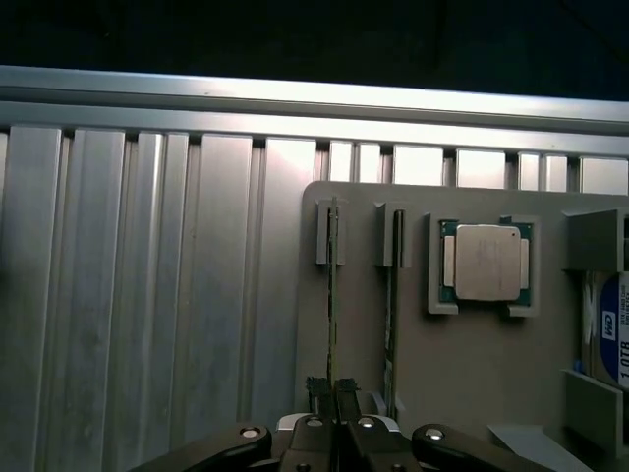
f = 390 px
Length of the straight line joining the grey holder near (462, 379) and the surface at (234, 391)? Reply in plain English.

About 5.4 in, straight-line.

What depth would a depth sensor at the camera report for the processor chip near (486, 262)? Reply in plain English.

Looks like 8.6 in.

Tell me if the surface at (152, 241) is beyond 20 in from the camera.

no

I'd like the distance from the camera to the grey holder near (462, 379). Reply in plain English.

Around 9.0 in.

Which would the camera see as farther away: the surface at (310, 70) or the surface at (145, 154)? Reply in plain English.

I think the surface at (310, 70).

